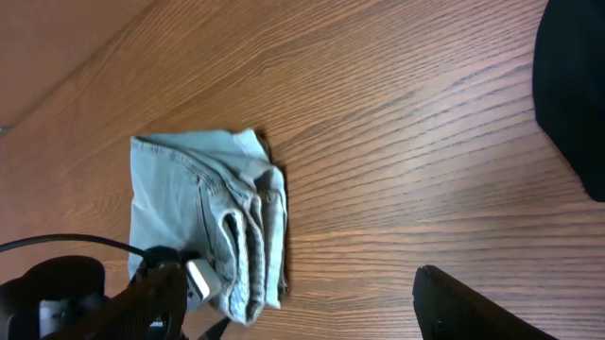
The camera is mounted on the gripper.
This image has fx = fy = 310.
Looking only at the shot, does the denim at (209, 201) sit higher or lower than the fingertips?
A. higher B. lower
A

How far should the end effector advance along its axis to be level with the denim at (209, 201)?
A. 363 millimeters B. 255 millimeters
B

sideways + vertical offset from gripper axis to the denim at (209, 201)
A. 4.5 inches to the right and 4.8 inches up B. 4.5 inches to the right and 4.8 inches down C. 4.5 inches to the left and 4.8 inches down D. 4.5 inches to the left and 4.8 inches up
C

